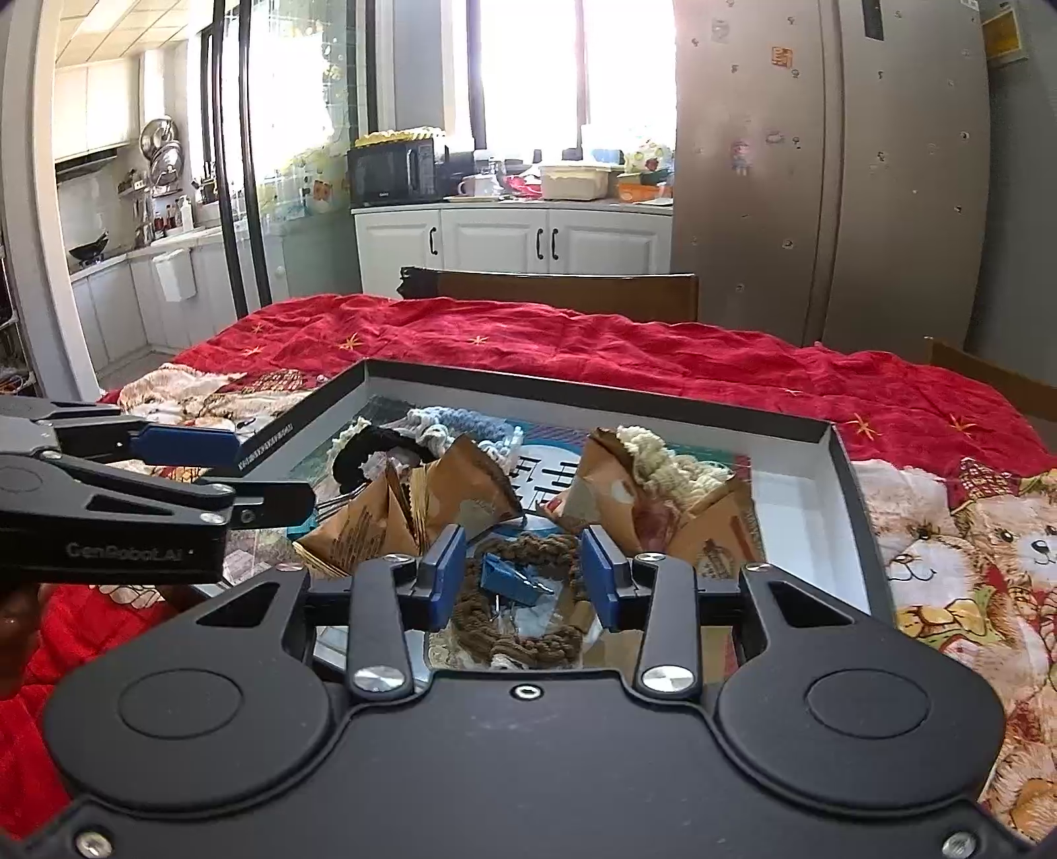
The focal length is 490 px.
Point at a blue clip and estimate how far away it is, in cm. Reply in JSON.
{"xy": [501, 577], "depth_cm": 18.8}
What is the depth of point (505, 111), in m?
1.936
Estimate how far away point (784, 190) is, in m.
1.013
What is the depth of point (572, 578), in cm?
18.8
